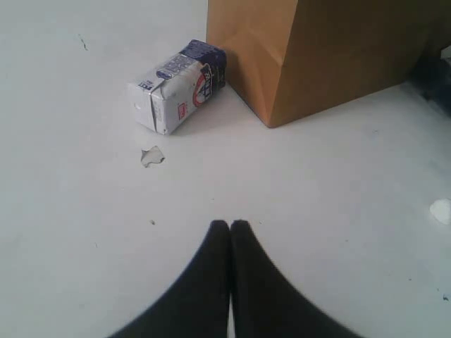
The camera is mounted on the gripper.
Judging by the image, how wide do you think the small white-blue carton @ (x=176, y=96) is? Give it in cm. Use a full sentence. The estimated width of the small white-blue carton @ (x=176, y=96) is 5 centimeters.
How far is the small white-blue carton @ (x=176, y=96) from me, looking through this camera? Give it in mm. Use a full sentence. Relative to the camera, the small white-blue carton @ (x=176, y=96) sits at a depth of 306 millimeters.
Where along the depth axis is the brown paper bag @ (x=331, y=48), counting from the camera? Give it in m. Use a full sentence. The estimated depth of the brown paper bag @ (x=331, y=48) from the camera is 0.30 meters.
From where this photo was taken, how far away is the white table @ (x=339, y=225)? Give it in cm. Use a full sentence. In this image, the depth of the white table @ (x=339, y=225) is roughly 27 centimeters.
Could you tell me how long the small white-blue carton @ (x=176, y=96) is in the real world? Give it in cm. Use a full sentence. The estimate for the length of the small white-blue carton @ (x=176, y=96) is 11 centimeters.
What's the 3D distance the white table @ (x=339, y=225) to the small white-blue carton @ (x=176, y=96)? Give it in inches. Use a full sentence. Measured point to point, the white table @ (x=339, y=225) and the small white-blue carton @ (x=176, y=96) are 7 inches apart.
